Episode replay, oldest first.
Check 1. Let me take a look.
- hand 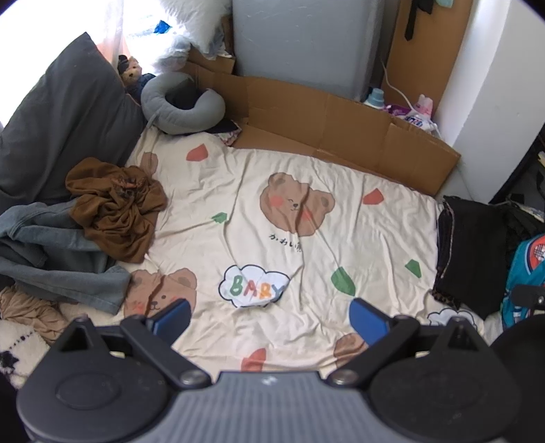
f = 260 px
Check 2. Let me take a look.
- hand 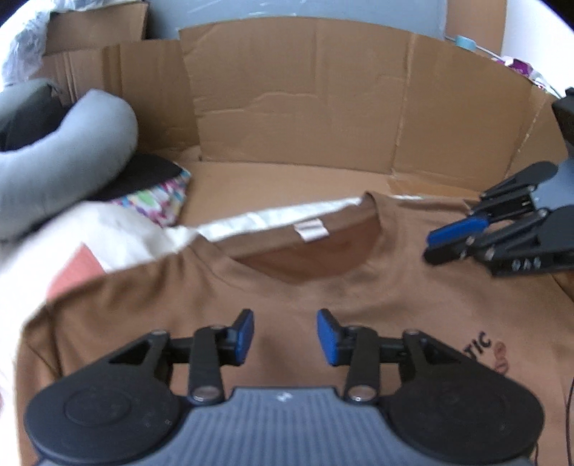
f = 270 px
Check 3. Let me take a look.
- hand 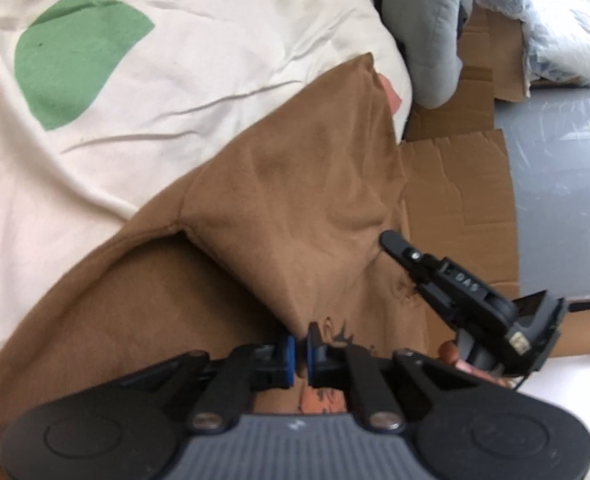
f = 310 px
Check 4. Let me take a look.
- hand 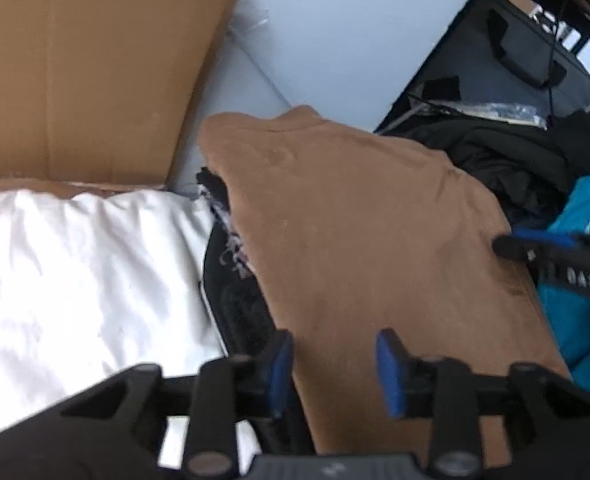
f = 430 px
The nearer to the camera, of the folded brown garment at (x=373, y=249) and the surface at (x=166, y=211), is the folded brown garment at (x=373, y=249).
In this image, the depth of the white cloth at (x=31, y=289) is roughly 25.9 cm.
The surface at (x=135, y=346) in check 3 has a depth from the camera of 10.1 cm.
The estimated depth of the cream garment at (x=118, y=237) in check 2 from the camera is 19.8 cm.
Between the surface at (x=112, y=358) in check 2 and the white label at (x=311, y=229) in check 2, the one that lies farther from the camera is the white label at (x=311, y=229) in check 2.
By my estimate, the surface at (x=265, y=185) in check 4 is 25.7 cm from the camera.
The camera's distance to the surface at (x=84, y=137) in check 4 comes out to 30.4 cm.
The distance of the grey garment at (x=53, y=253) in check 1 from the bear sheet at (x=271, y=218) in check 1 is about 58.0 cm.
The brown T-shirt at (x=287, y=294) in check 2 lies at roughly 20.1 cm from the camera.
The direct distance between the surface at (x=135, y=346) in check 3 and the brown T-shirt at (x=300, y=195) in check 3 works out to 12.8 cm.
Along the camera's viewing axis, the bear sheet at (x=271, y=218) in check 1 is 66.4 cm out.
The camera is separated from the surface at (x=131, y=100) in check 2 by 29.0 cm.
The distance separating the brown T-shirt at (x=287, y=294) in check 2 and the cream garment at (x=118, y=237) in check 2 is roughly 15.4 cm.
